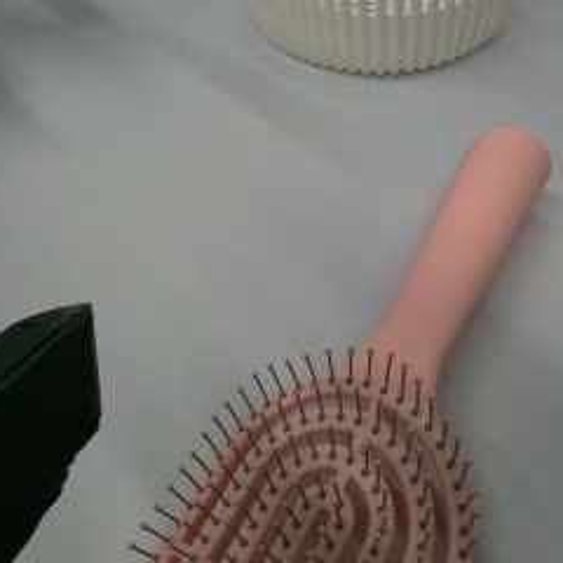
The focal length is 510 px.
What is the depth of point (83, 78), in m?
0.292
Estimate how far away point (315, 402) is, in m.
0.140
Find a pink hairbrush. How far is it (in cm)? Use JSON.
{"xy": [385, 432], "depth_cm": 13.1}
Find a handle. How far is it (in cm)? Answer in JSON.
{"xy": [472, 240], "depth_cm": 15.4}
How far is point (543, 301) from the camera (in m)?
0.167
